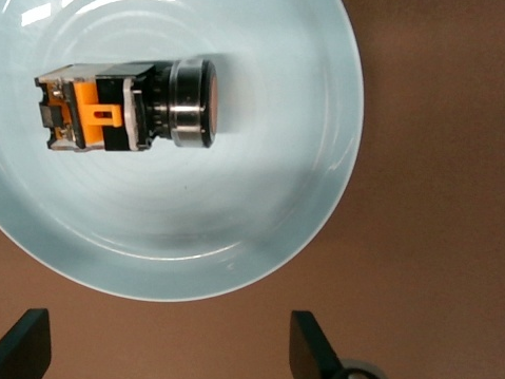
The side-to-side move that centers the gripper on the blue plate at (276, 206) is 1.9 in right.
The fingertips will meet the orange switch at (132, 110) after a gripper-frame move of 0.5 in left, 3.5 in up and 0.3 in back.
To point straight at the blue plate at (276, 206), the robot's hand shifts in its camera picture up.
